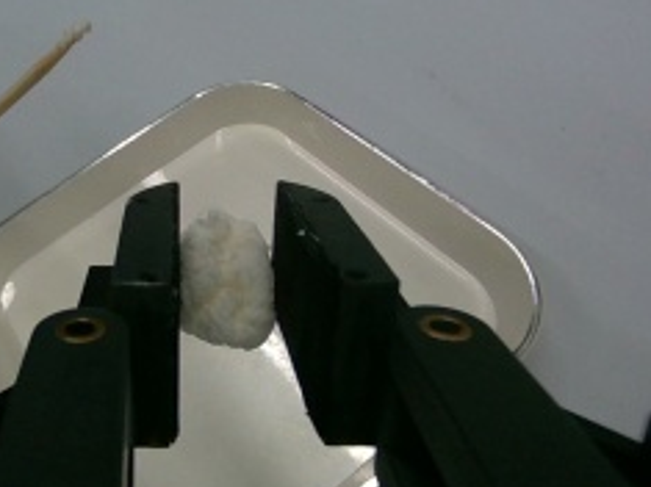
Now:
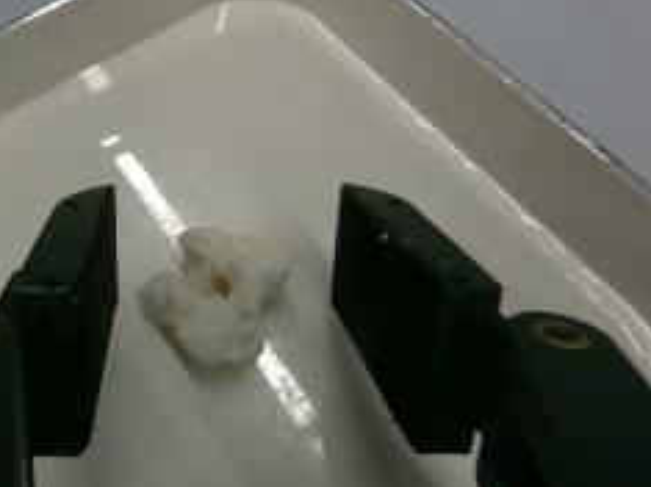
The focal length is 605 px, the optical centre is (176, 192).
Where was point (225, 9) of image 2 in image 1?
[220, 134]
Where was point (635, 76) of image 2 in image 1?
[477, 137]
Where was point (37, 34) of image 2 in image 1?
[111, 164]
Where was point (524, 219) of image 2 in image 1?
[403, 231]
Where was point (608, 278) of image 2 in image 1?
[449, 256]
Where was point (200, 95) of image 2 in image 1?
[210, 186]
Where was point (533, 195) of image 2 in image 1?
[404, 215]
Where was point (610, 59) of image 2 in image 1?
[461, 129]
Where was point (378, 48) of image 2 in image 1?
[312, 144]
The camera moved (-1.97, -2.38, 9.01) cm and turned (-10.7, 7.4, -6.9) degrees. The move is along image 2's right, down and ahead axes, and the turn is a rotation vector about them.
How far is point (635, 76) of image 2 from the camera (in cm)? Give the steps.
Same point in image 1: (477, 137)
Lens distortion: small
With the camera's turn undone = (477, 137) rotated by (10.7, -7.4, 6.9) degrees = (403, 58)
Shift in x = 403 - 635 = -232 px
Pixels from centre = 403 - 176 = 227 px
Depth = (focal length * move right - pixels from centre * move ahead) / shift = (605 * (-1.97) - 227 * 9.01) / (-232) = (-1191.85 - 2045.27) / (-232) = -3237.12 / (-232) = 14.0 cm
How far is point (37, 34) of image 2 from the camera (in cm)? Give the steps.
Same point in image 1: (111, 164)
Lens distortion: small
With the camera's turn undone = (111, 164) rotated by (10.7, -7.4, 6.9) degrees = (38, 34)
Shift in x = 38 - 37 = 1 px, too small to triangulate
Depth: about 14.0 cm
